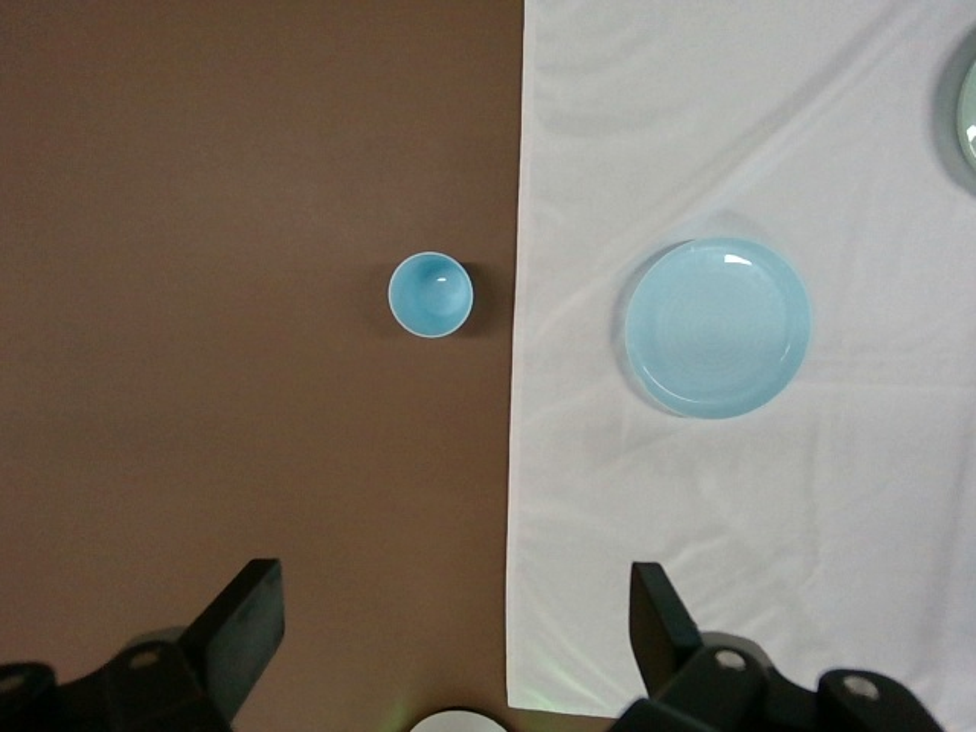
(1) Suppose the blue plate at (717,327) exactly fills one box and the blue cup exactly fills another. Which box holds the blue plate at (717,327), the bigger box or the smaller box?
1. the smaller box
2. the bigger box
Solution: 2
(2) If someone assumed the blue cup was exactly as large as the blue plate at (717,327), would they underestimate or overestimate the size of the blue cup?
1. underestimate
2. overestimate
Solution: 2
